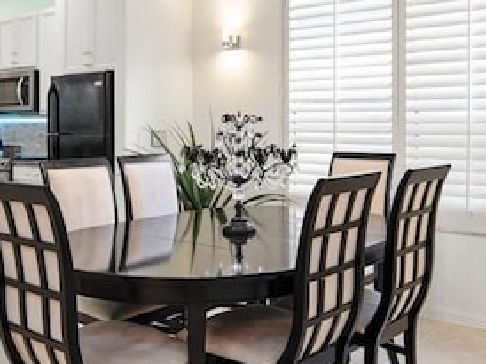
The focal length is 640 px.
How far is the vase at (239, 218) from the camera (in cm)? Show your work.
Opposite edges: (241, 187), (226, 238)
Actual size ~ 22.8 cm
Size in the image = sqrt((241 - 226)**2 + (238 - 187)**2) = 53 px
Depth = focal length * actual size / size in the image = 640 * 22.8 / 53 = 275.3 cm
